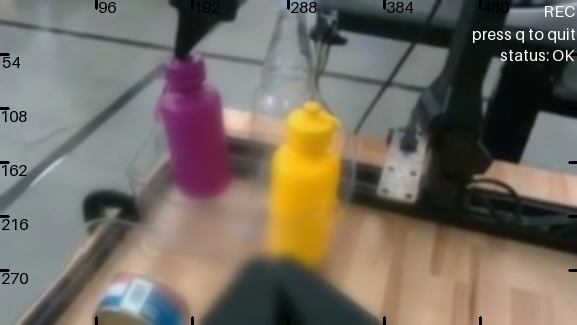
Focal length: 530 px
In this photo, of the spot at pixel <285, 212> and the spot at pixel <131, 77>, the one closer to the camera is the spot at pixel <285, 212>.
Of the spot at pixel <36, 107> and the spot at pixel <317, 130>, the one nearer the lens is the spot at pixel <317, 130>.
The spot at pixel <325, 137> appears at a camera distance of 531 mm.
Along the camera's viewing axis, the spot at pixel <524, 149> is 986 mm out.
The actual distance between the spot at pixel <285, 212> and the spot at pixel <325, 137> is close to 96 mm.
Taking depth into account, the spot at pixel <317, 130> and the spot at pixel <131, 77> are 2645 mm apart.
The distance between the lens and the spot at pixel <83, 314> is 531 mm.
